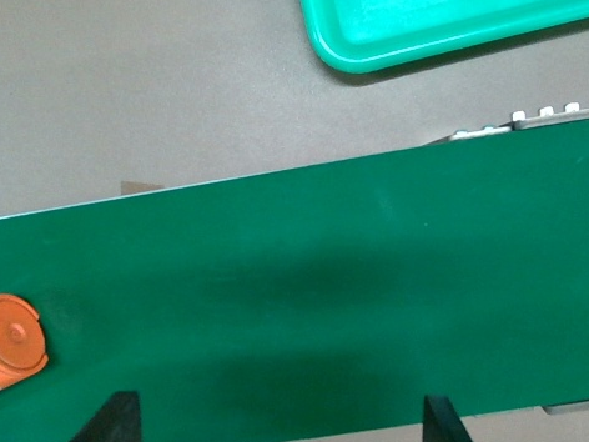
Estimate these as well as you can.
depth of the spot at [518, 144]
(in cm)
Roughly 24.2cm from the viewpoint.

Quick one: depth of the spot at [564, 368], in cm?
25.1cm.

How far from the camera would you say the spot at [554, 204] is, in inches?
The camera is 9.6in from the spot at [554, 204].

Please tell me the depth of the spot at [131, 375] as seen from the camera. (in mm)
Close to 268mm.

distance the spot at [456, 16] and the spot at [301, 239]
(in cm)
About 17.8cm, straight-line.

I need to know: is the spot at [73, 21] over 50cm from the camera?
No.

